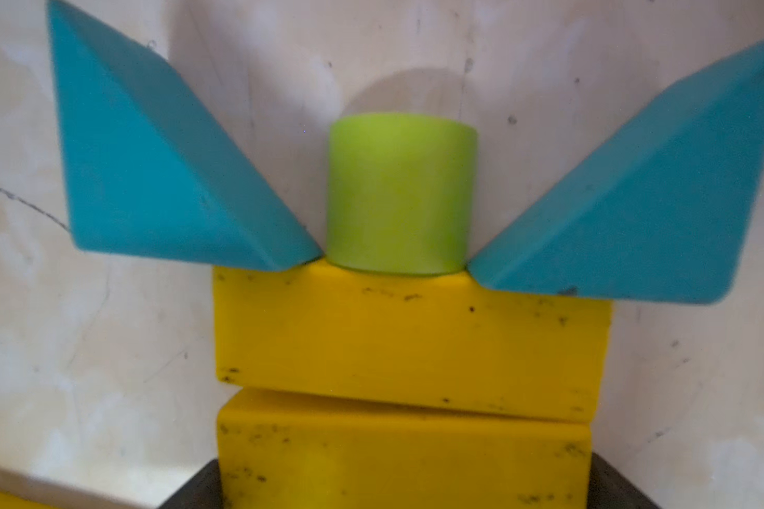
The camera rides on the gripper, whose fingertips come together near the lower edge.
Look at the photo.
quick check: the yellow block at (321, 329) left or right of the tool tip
left
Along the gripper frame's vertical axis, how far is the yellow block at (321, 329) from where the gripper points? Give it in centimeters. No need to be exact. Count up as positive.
4
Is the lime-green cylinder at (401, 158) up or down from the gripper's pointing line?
up
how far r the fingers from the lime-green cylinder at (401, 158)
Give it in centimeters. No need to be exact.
8
